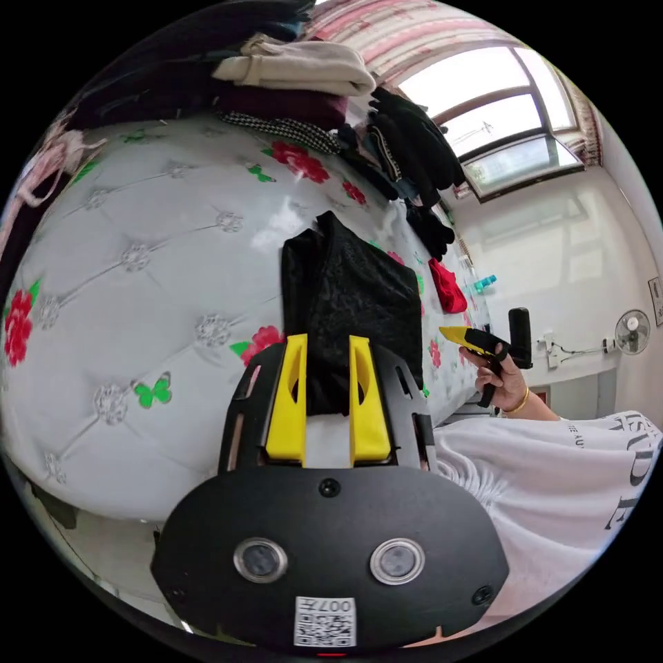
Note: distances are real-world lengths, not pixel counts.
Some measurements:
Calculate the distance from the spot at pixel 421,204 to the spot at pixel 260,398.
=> Looks like 68.5 cm.
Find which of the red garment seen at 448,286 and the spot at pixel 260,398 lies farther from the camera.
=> Probably the red garment seen at 448,286.
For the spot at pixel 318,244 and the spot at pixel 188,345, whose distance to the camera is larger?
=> The spot at pixel 318,244 is farther.
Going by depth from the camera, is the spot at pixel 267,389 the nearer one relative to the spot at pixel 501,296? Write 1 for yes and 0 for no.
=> 1
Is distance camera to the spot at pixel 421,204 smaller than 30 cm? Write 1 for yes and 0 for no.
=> 0
